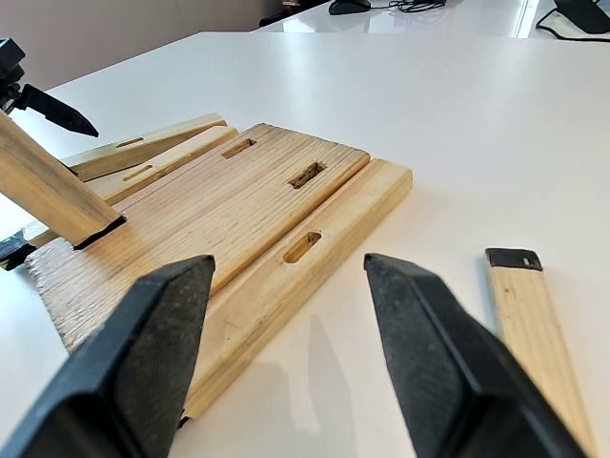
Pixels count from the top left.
The distance between the lens and the board @ (220, 200) is 20.4 cm.
Comparing pixel (381, 225) and pixel (560, 273), the more distant object is pixel (381, 225).
Of the pair pixel (144, 155) and pixel (538, 28), the one farther out is pixel (538, 28).
Looking at pixel (353, 203) and pixel (251, 277), what sits nearer the lens is pixel (251, 277).
In camera coordinates, pixel (382, 148) has a depth of 27.2 cm.
Measured in 3D, the distance from the board @ (220, 200) to pixel (251, 277) is 7.4 cm.
